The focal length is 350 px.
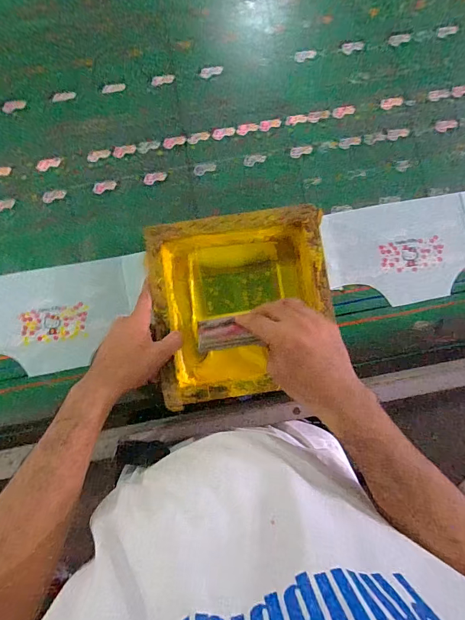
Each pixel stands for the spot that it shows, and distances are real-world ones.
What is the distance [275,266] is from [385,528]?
1.111 feet

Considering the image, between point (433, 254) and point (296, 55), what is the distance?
1.246 ft

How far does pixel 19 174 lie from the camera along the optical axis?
0.536 m

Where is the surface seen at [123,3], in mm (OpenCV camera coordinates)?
(-176, -493, 567)

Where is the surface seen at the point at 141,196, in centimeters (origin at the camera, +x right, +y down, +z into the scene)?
(-13.8, -17.2, 53.5)

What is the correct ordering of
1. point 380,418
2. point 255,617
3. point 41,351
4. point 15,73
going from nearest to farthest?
point 255,617, point 380,418, point 41,351, point 15,73

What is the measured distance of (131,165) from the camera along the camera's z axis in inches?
21.20

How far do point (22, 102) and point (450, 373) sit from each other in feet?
2.562

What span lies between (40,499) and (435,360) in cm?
53.9

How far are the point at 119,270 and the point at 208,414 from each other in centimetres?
25.0

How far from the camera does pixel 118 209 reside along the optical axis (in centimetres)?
53.3

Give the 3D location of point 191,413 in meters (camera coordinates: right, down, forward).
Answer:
(-0.060, 0.152, 0.518)

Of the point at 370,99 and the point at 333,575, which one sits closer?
the point at 333,575

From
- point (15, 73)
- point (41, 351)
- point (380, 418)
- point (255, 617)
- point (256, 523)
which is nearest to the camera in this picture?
point (255, 617)

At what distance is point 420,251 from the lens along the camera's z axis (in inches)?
20.90

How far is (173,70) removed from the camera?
557mm

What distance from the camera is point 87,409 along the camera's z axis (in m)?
0.398

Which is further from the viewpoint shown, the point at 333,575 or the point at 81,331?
the point at 81,331

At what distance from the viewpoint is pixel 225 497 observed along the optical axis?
0.997 ft

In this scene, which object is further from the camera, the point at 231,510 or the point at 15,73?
the point at 15,73

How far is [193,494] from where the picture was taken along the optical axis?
1.030ft

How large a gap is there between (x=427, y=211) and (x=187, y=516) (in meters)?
0.525

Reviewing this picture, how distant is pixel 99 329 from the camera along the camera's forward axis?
1.673 feet
